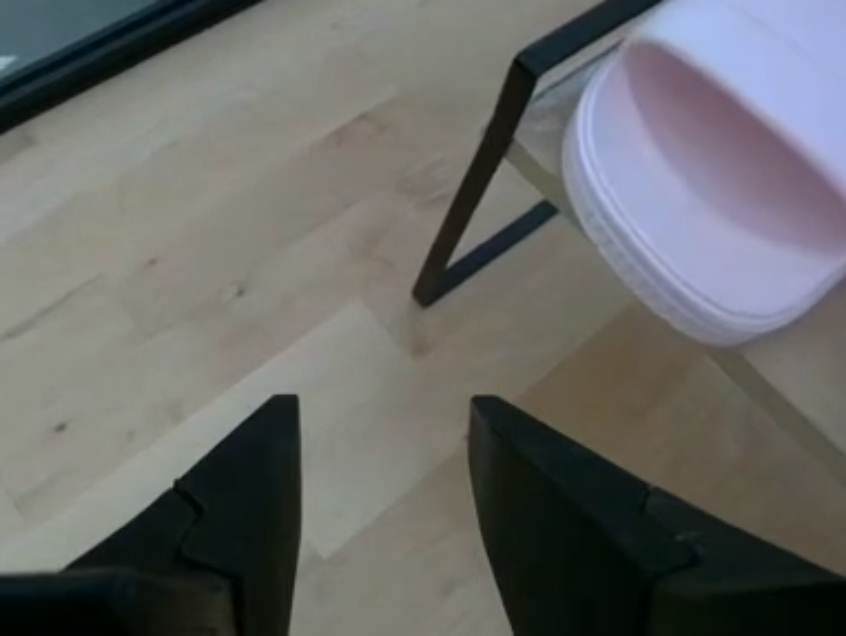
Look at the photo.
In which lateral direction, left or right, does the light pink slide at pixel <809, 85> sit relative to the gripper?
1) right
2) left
1

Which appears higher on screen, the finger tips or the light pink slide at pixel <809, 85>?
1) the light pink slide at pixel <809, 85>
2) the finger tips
1

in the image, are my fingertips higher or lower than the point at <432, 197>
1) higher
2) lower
2

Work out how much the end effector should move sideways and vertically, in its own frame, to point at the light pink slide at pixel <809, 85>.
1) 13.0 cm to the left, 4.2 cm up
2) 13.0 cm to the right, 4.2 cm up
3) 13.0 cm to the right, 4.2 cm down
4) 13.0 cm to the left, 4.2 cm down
2

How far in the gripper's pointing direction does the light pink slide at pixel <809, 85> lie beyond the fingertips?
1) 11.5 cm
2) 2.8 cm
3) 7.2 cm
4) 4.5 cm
1

